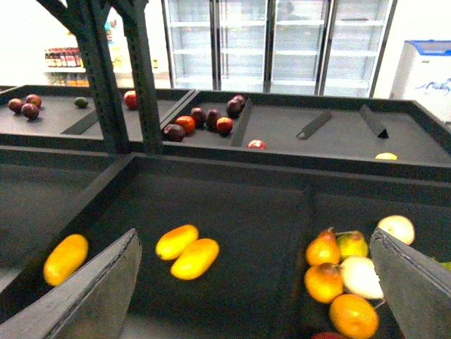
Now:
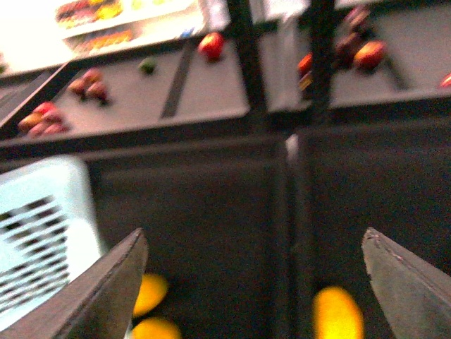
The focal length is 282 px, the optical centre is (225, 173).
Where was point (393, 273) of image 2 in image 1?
on the gripper
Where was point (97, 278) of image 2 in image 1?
on the gripper
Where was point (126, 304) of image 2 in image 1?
on the gripper
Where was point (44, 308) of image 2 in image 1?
on the gripper
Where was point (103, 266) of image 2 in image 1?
on the gripper
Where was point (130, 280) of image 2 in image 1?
on the gripper
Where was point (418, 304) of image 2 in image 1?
on the gripper
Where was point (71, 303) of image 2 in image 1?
on the gripper
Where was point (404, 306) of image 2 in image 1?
on the gripper
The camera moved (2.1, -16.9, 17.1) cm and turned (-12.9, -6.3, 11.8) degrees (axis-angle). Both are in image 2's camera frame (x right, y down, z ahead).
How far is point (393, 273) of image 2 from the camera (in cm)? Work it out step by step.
Same point in image 1: it moves with the camera, so can't triangulate
Depth ~ 8.2 cm
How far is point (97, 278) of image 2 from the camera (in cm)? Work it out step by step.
Same point in image 1: it moves with the camera, so can't triangulate
Depth ~ 7.2 cm
